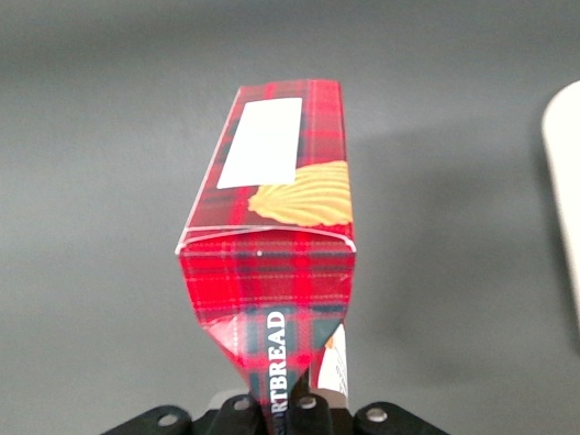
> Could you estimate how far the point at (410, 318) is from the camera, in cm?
The estimated depth of the point at (410, 318) from the camera is 41.1 centimetres.
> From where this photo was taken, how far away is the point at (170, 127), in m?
Along the camera's viewing axis, the point at (170, 127) is 0.415 metres out.
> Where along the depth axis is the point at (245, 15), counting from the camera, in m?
The point at (245, 15) has a depth from the camera of 0.385 metres.
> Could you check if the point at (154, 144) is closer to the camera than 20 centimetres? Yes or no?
No
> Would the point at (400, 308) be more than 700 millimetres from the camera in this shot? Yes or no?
No
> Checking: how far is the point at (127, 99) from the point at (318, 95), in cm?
The segment joining the point at (127, 99) and the point at (318, 95) has a length of 31.2 centimetres.
